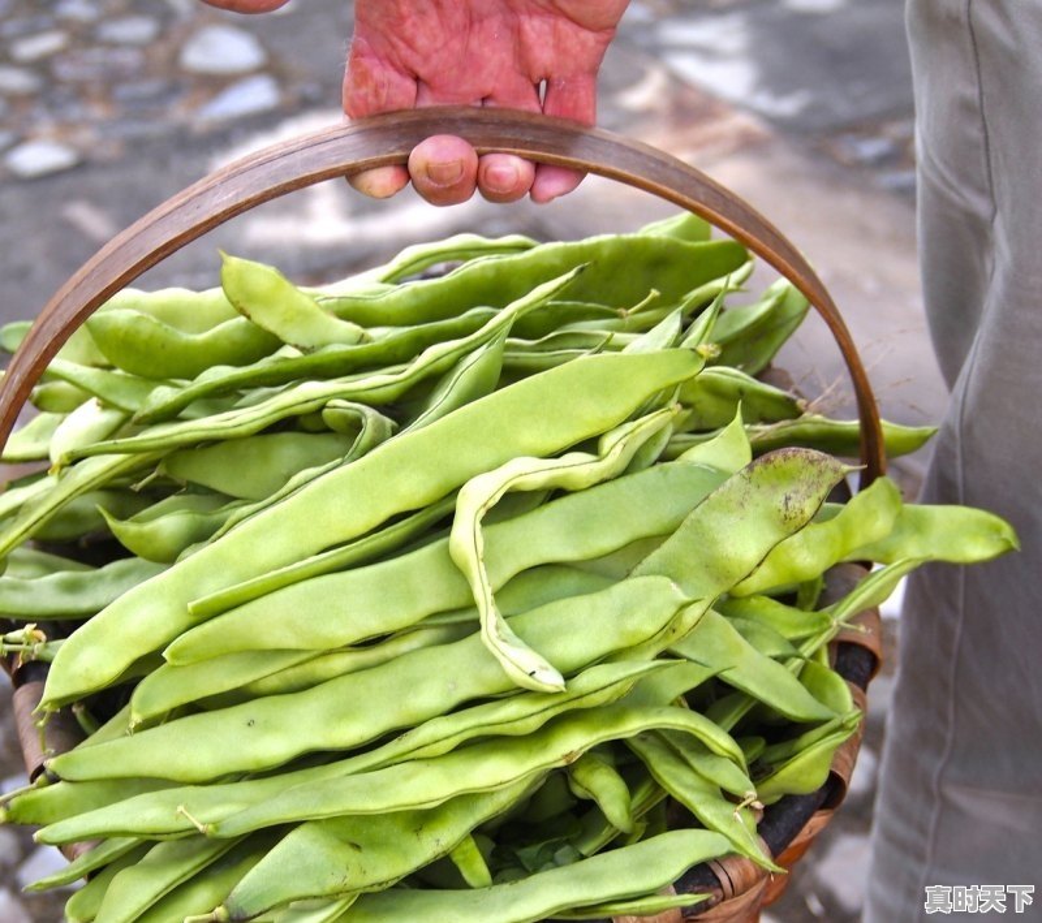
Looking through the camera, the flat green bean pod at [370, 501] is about fifty centimetres away.
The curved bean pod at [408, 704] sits forty-nine centimetres from the camera.
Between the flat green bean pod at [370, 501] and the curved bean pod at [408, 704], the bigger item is the flat green bean pod.
